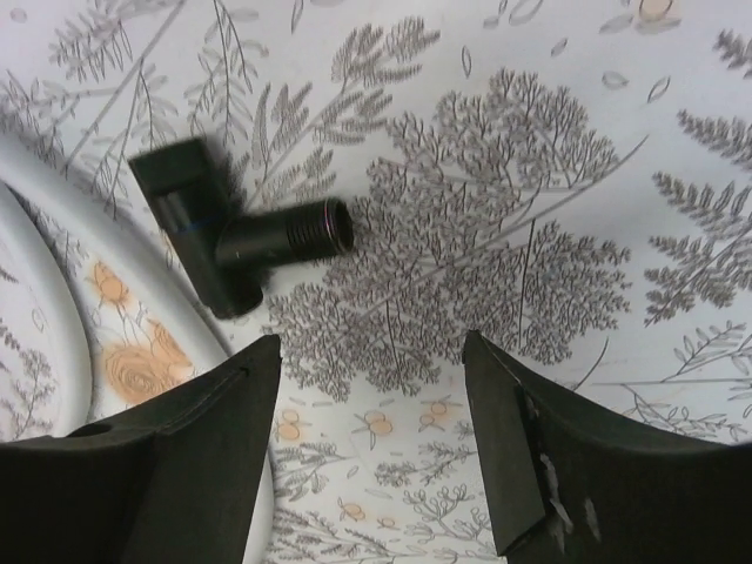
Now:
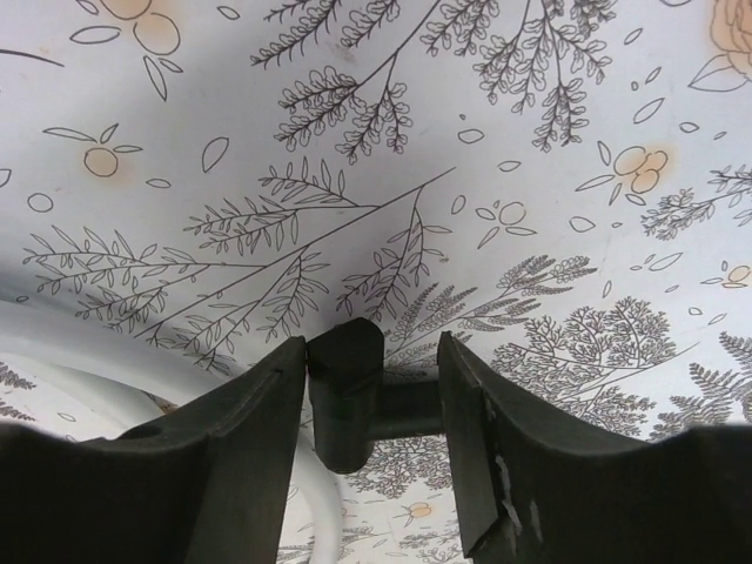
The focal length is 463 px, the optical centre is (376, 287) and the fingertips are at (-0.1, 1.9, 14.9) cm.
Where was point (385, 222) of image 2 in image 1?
[196, 17]
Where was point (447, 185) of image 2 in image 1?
out of view
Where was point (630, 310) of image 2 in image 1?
[514, 91]
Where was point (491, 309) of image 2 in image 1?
[339, 112]
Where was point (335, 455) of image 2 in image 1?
[200, 287]
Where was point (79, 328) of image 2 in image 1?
out of view
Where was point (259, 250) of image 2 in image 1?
[108, 73]
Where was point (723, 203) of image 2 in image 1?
out of view
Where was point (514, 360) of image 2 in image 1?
[395, 184]
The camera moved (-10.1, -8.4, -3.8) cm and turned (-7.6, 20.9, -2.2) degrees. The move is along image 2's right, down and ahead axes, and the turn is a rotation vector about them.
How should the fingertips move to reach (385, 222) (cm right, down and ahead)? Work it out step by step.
Same point in image 1: (196, 17)
Lens distortion: small
Corrected for the turn = (196, 17) rotated by (7.6, -20.9, 2.2) degrees = (-64, -179)
Disparity in x = -64 - 385 = -449 px
Pixels from centre = -64 - 376 = -440 px
Depth = (focal length * move right - pixels from centre * move ahead) / disparity = (463 * (-10.1) - (-440) * (-3.8)) / (-449) = (-4676.3 - 1672) / (-449) = -6348.3 / (-449) = 14.1 cm
Right of the camera = (x - centre x) * depth / focal length = (385 - 376) * 14.1 / 463 = 0.3 cm
Down from the camera = (y - centre y) * depth / focal length = (222 - 287) * 14.1 / 463 = -2.0 cm
Offset = (right, down, depth) - fingertips = (0.3, -2.0, 14.1) - (-0.1, 1.9, 14.9) = (0.4, -3.9, -0.8) cm
If I closed now, would that point be between the fingertips? no
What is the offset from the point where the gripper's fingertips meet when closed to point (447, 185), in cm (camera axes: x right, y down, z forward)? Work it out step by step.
Same point in image 1: out of view, so can't triangulate
Depth ~ 13.4 cm
Right of the camera = (x - centre x) * depth / focal length = (447 - 376) * 13.4 / 463 = 2.1 cm
Down from the camera = (y - centre y) * depth / focal length = (185 - 287) * 13.4 / 463 = -3.0 cm
Offset = (right, down, depth) - fingertips = (2.1, -3.0, 13.4) - (-0.1, 1.9, 14.9) = (2.2, -4.9, -1.5) cm
If I closed now, would that point be between the fingertips? no
